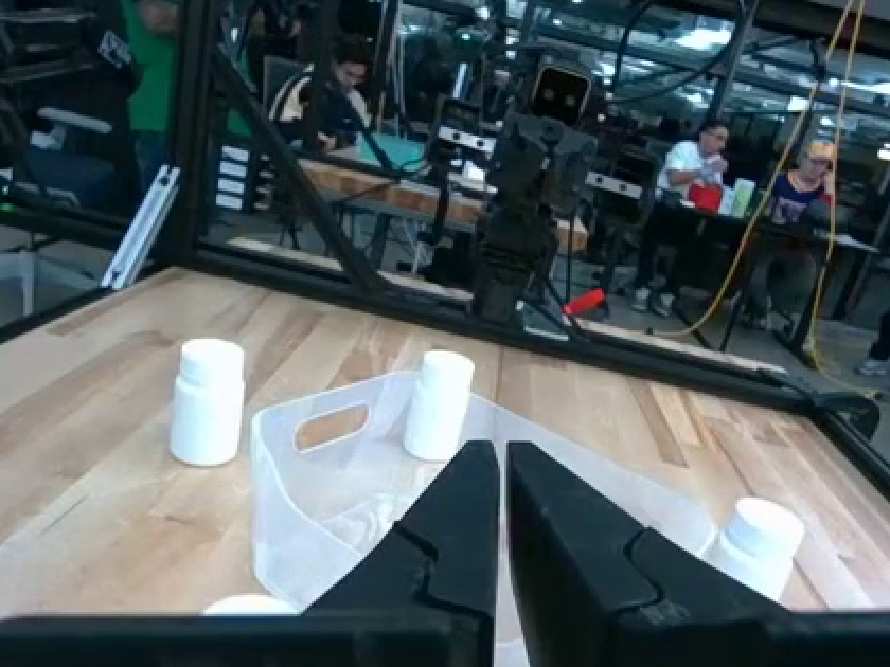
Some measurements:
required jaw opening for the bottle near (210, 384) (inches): 1.5
